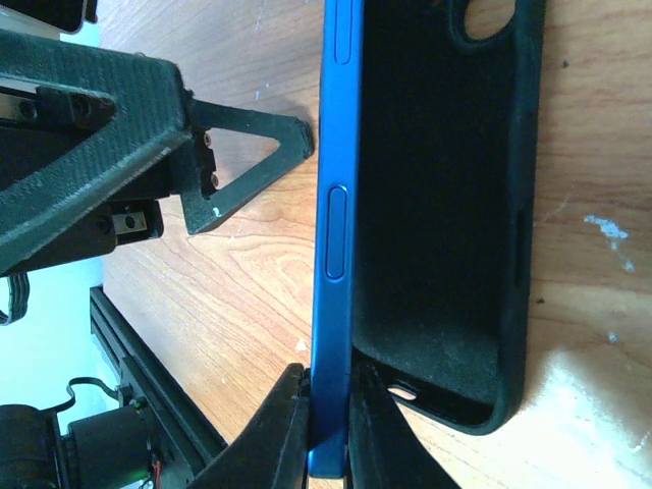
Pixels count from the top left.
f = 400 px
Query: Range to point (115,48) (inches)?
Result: Approximately 16.0 inches
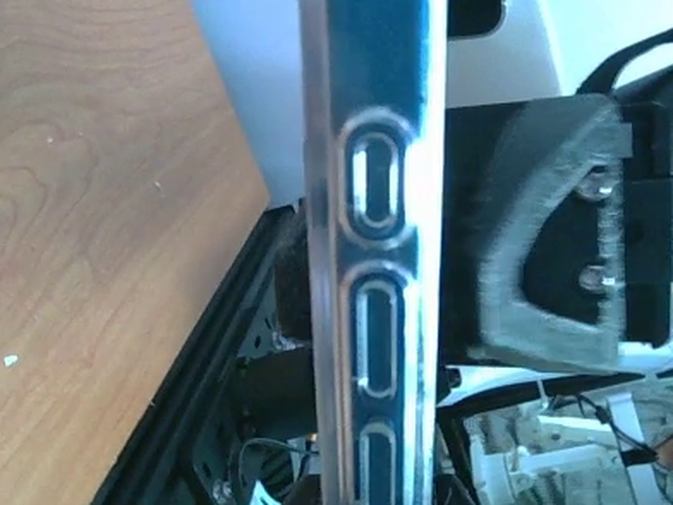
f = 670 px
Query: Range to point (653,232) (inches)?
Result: Approximately 6.7 inches
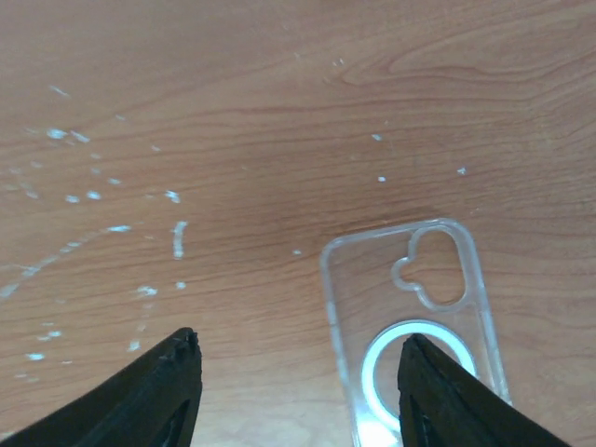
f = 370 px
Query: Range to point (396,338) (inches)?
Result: Approximately 7.3 inches
